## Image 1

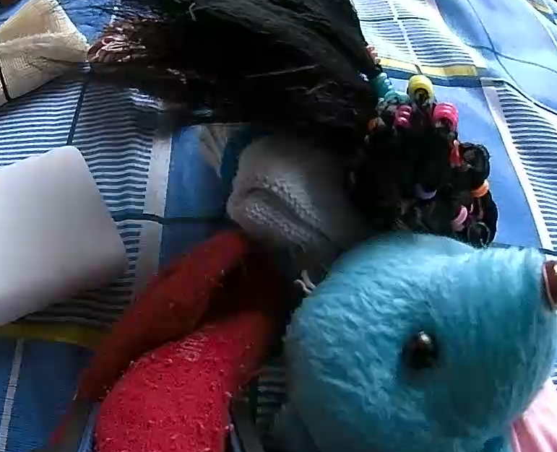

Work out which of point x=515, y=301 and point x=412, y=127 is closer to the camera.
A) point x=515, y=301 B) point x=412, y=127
A) point x=515, y=301
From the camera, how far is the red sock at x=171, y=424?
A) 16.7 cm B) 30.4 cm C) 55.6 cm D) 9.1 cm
D) 9.1 cm
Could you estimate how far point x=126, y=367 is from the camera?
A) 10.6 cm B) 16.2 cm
A) 10.6 cm
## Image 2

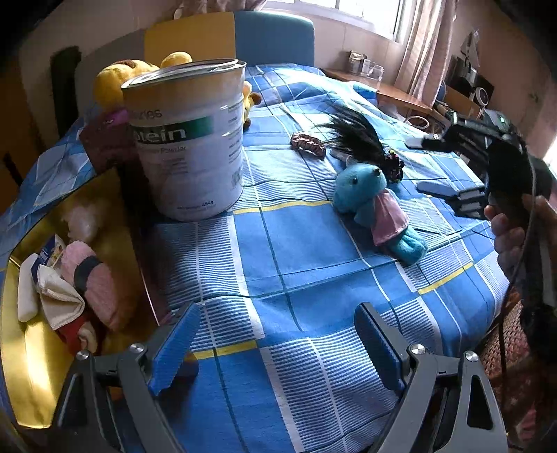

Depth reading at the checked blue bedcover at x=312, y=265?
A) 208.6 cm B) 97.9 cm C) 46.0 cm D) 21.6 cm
D) 21.6 cm
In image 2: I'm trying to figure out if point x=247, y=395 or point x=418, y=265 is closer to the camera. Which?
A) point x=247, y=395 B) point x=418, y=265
A) point x=247, y=395
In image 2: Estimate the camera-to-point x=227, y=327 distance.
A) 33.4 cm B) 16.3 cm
B) 16.3 cm
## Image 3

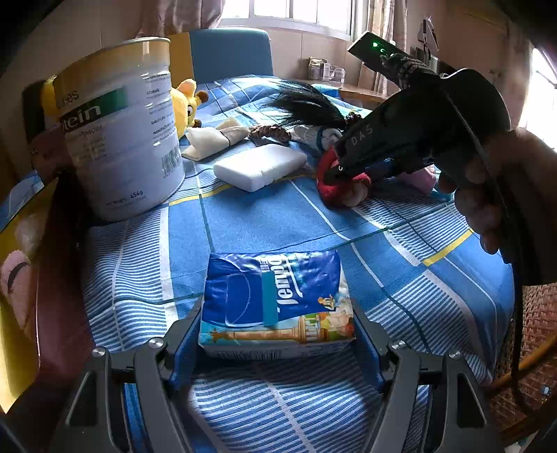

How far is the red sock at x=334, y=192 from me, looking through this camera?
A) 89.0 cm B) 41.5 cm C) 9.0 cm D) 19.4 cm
D) 19.4 cm
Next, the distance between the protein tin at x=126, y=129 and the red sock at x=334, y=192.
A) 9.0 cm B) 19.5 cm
B) 19.5 cm
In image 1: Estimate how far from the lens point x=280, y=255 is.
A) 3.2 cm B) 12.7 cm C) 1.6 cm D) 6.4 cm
B) 12.7 cm
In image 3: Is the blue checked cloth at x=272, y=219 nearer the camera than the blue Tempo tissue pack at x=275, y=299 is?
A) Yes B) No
B) No
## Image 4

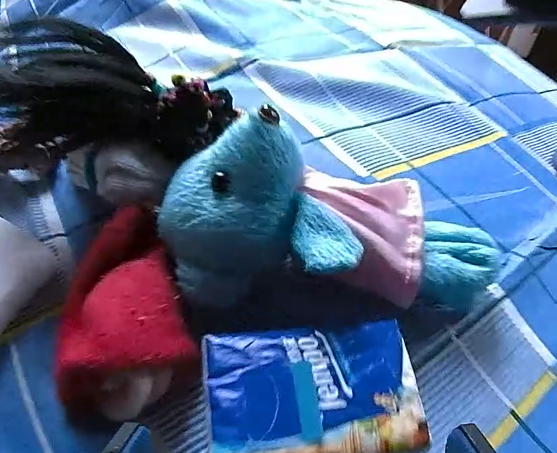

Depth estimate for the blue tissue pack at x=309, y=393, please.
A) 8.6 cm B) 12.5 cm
B) 12.5 cm
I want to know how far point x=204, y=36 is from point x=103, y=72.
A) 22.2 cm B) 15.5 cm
A) 22.2 cm
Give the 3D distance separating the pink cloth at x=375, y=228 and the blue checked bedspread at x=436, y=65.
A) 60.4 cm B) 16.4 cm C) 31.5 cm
C) 31.5 cm
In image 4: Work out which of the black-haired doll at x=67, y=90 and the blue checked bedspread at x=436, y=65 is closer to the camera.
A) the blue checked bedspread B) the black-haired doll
B) the black-haired doll
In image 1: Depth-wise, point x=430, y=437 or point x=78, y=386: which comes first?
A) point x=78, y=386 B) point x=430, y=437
B) point x=430, y=437
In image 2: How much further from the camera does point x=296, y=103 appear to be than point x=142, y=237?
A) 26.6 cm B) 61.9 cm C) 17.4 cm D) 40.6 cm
A) 26.6 cm
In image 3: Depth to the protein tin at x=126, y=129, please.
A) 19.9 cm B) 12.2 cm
B) 12.2 cm
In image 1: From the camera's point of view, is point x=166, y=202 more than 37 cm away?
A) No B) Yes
A) No
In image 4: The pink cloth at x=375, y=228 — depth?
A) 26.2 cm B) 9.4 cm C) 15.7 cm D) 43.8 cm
C) 15.7 cm
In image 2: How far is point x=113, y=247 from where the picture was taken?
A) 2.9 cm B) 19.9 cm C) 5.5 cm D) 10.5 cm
B) 19.9 cm
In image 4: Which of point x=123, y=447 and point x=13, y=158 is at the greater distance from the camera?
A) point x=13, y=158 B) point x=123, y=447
A) point x=13, y=158
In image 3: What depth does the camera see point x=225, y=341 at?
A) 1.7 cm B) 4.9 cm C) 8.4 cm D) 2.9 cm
C) 8.4 cm
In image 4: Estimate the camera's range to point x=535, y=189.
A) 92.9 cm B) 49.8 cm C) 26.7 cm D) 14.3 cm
C) 26.7 cm
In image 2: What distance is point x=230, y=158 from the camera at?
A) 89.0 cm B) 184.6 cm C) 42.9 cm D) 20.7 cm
D) 20.7 cm
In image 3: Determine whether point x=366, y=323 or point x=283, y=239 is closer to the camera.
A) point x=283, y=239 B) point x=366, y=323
B) point x=366, y=323
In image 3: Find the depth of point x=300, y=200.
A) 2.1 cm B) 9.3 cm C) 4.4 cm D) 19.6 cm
D) 19.6 cm
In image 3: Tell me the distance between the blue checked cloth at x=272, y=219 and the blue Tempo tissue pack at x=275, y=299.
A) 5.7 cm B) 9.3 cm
B) 9.3 cm
